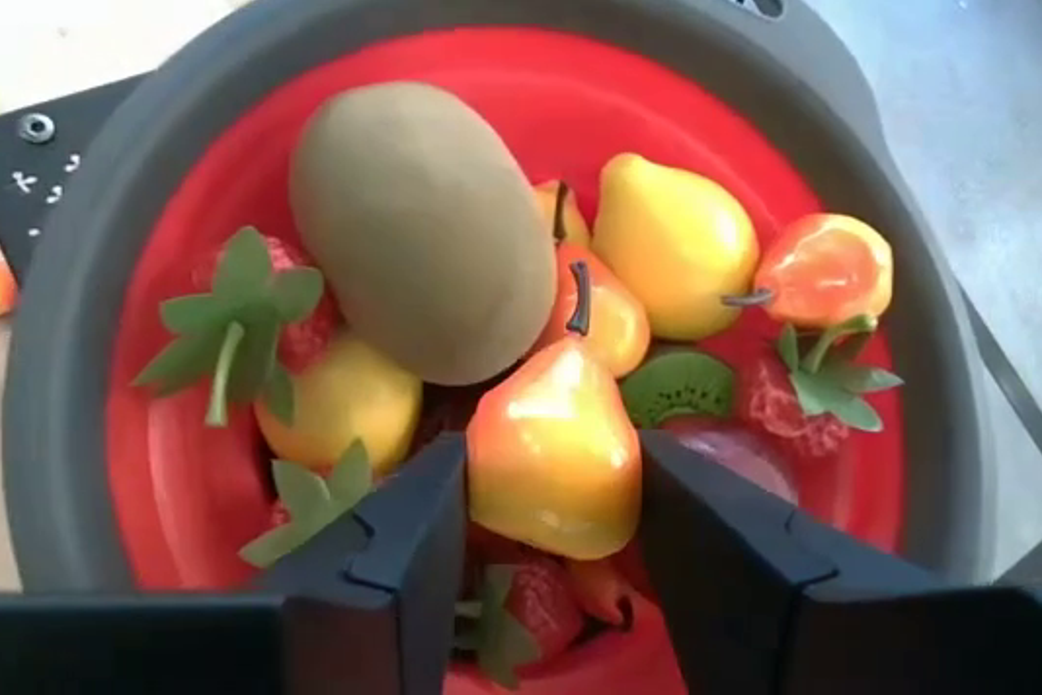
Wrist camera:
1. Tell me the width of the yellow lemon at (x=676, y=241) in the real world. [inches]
Looks like 1.6 inches.
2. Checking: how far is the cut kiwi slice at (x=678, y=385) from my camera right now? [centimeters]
Around 16.4 centimeters.
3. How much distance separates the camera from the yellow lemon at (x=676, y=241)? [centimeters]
Roughly 15.4 centimeters.
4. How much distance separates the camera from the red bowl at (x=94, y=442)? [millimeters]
Roughly 109 millimeters.
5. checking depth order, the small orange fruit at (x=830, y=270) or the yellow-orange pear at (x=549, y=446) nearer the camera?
Should be the yellow-orange pear.
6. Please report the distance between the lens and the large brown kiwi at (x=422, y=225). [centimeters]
It's roughly 12.2 centimeters from the lens.
